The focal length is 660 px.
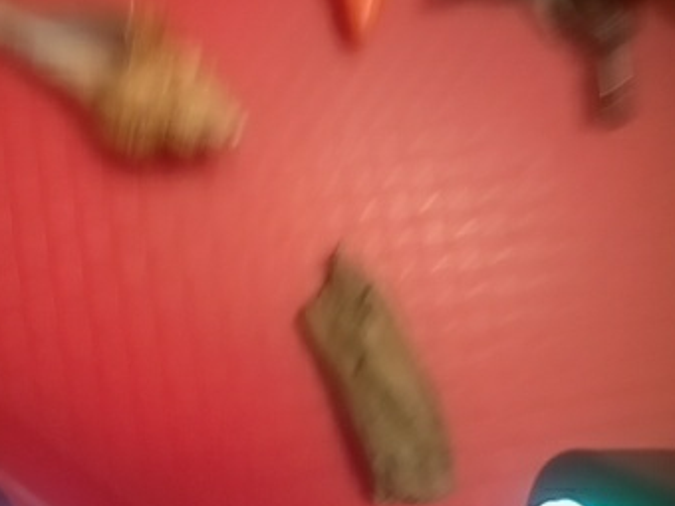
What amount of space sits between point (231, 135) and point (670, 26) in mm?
139

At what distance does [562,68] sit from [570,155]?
26 mm

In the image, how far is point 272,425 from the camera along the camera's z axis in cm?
17.4

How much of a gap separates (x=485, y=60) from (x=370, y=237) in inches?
2.47

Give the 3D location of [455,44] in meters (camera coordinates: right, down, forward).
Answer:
(0.034, -0.061, 0.196)

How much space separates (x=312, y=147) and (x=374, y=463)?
88mm

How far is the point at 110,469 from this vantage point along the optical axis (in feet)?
0.54

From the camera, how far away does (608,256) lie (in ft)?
0.64

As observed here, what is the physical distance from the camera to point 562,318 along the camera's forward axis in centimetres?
19.0

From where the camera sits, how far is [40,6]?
0.584ft

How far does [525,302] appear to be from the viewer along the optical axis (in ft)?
0.62

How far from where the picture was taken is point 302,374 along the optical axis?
0.18m

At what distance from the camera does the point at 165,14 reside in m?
0.18

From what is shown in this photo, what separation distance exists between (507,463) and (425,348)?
39 mm

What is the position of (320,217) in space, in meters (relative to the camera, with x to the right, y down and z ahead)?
(-0.004, -0.010, 0.183)

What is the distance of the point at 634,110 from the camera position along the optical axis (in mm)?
202

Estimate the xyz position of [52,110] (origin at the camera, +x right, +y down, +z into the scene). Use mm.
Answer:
(-79, -40, 176)

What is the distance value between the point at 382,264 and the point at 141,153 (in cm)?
7.3
